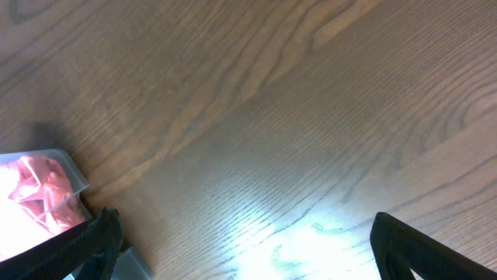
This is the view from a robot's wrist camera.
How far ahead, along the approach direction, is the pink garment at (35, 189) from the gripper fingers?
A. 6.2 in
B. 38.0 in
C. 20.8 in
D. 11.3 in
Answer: A
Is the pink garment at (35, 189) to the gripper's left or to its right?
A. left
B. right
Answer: A
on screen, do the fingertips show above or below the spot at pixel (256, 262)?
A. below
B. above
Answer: B
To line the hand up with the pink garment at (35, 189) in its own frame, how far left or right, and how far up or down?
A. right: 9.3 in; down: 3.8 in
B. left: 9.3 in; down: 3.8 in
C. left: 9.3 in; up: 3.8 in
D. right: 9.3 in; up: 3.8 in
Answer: B
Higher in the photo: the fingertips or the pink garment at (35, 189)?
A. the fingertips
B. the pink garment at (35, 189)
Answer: B
